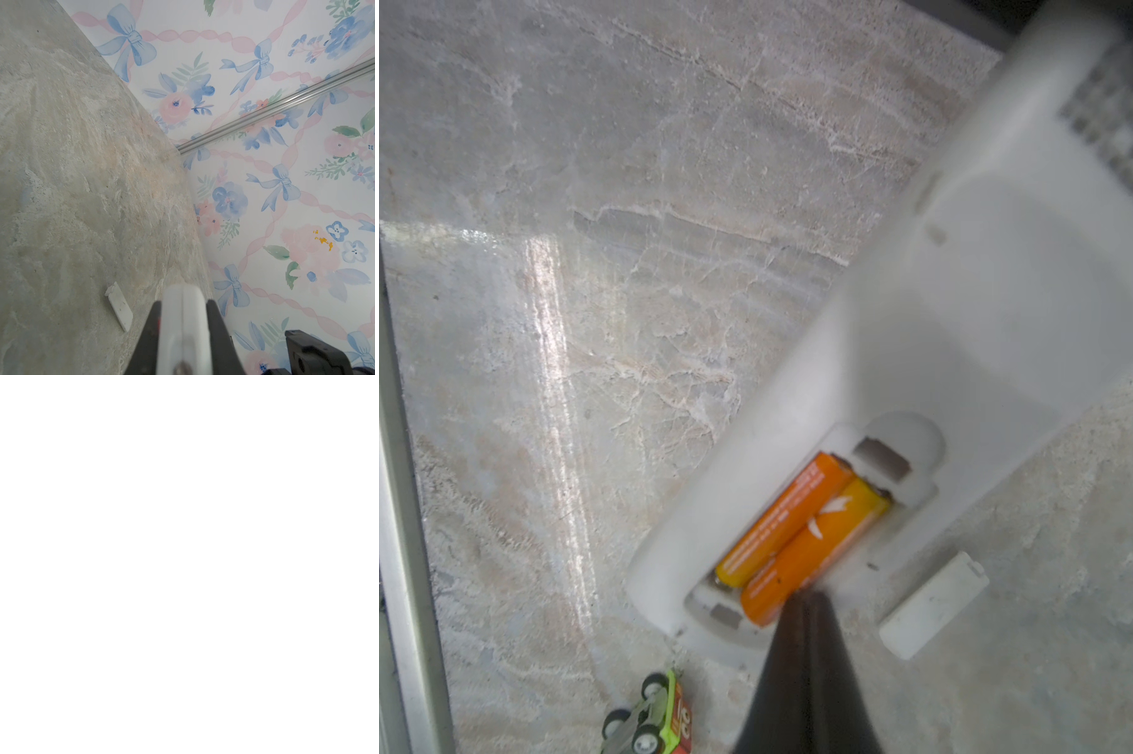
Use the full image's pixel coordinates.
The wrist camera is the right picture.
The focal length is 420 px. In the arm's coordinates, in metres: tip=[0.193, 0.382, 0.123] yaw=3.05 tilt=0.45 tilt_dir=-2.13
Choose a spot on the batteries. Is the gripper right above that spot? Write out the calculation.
Batteries: pixel (804, 522)
Going straight down, the gripper lands at: (754, 474)
Error right in the picture ≈ -0.001 m
Error up in the picture ≈ 0.024 m, after correcting for the viewing angle (in raw pixels, the point is below the landing spot)
Picture right, in the arm's axes = (cos(yaw), sin(yaw)) = (cos(3.05), sin(3.05)) = (-0.996, 0.091)
Picture up, in the arm's axes = (-sin(yaw), cos(yaw)) = (-0.091, -0.996)
Move = error right × picture right + error up × picture up = -0.001 × (-0.996, 0.091) + 0.024 × (-0.091, -0.996) = (-0.001, -0.024) m
Target = tip + move = (0.193, 0.382) + (-0.001, -0.024) = (0.192, 0.358) m
Distance to move = √((-0.001)² + (-0.024)²) = 0.024 m
Lined up (within 0.02 m)? 0.024 ≥ 0.02, so no
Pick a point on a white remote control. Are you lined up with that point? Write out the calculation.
White remote control: pixel (987, 313)
Going straight down, the gripper lands at: (754, 474)
Error right in the picture ≈ 0.023 m
Error up in the picture ≈ 0.061 m
Picture right, in the arm's axes = (cos(yaw), sin(yaw)) = (cos(3.05), sin(3.05)) = (-0.996, 0.091)
Picture up, in the arm's axes = (-sin(yaw), cos(yaw)) = (-0.091, -0.996)
Move = error right × picture right + error up × picture up = 0.023 × (-0.996, 0.091) + 0.061 × (-0.091, -0.996) = (-0.028, -0.059) m
Target = tip + move = (0.193, 0.382) + (-0.028, -0.059) = (0.165, 0.323) m
Distance to move = √((-0.028)² + (-0.059)²) = 0.065 m
Lined up (within 0.02 m)? 0.065 ≥ 0.02, so no
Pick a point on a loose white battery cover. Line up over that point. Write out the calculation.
Loose white battery cover: pixel (934, 603)
Going straight down, the gripper lands at: (754, 474)
Error right in the picture ≈ 0.091 m
Error up in the picture ≈ -0.067 m
Picture right, in the arm's axes = (cos(yaw), sin(yaw)) = (cos(3.05), sin(3.05)) = (-0.996, 0.091)
Picture up, in the arm's axes = (-sin(yaw), cos(yaw)) = (-0.091, -0.996)
Move = error right × picture right + error up × picture up = 0.091 × (-0.996, 0.091) + (-0.067) × (-0.091, -0.996) = (-0.085, 0.075) m
Target = tip + move = (0.193, 0.382) + (-0.085, 0.075) = (0.108, 0.457) m
Distance to move = √((-0.085)² + 0.075²) = 0.113 m
Lined up before moving (within 0.02 m)? 0.113 ≥ 0.02, so no
